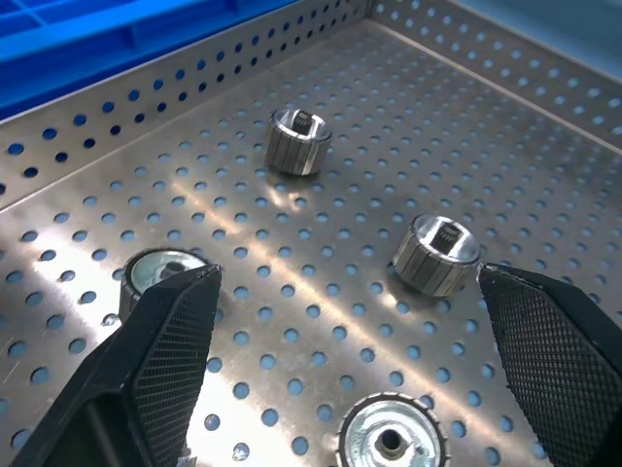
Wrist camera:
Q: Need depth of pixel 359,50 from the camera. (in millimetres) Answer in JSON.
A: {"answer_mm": 352}
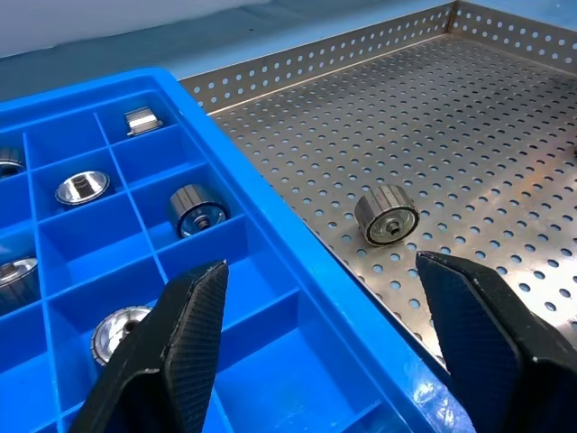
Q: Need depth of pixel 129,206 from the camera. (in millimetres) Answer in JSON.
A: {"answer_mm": 217}
